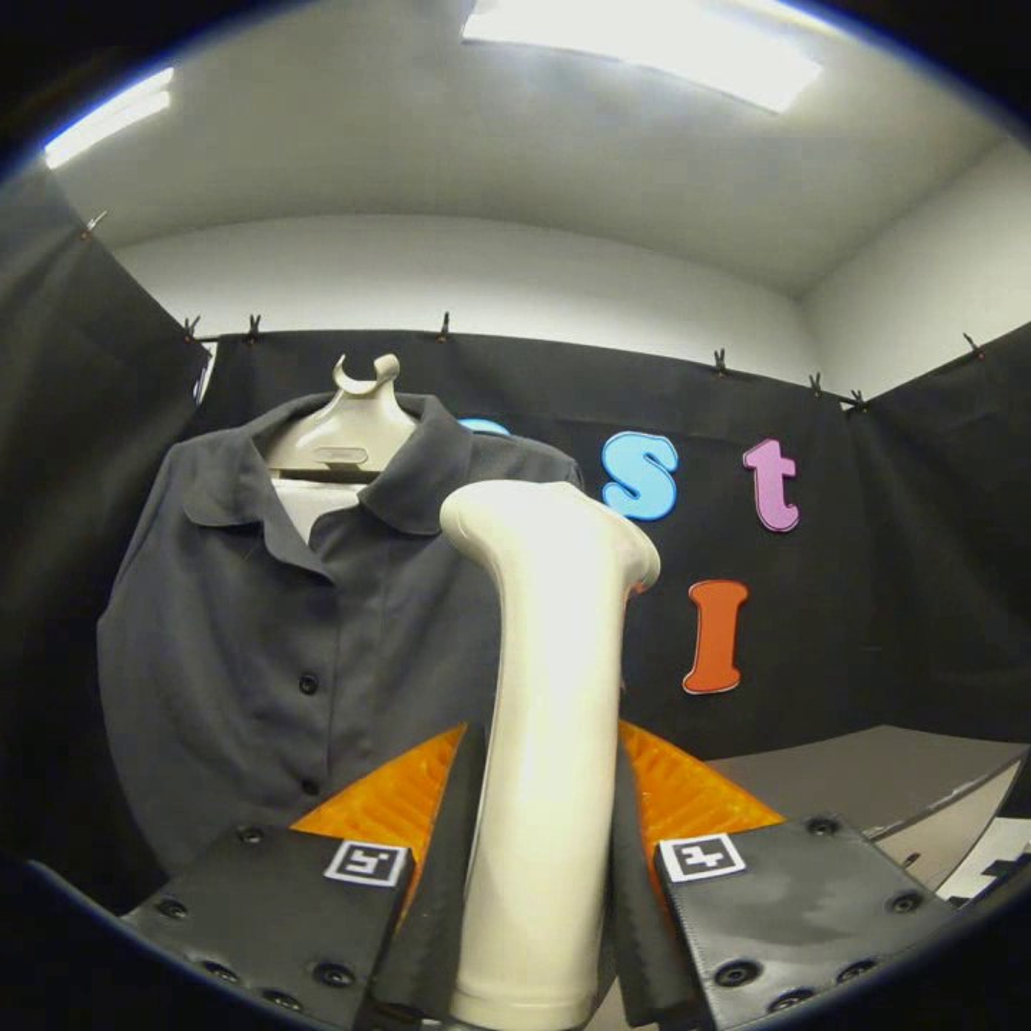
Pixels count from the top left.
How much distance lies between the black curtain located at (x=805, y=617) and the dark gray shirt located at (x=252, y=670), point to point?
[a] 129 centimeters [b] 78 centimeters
a
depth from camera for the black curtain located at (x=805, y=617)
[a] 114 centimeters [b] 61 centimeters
a
